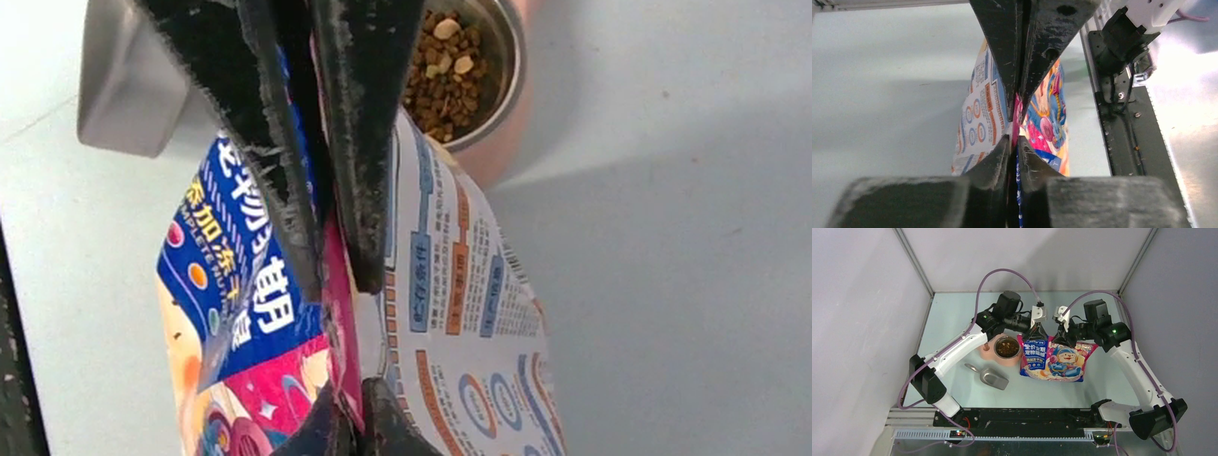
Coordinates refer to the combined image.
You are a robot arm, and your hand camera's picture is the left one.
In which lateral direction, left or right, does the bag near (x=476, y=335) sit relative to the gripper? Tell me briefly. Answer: Right, I think.
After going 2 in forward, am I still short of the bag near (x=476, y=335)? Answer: Yep.
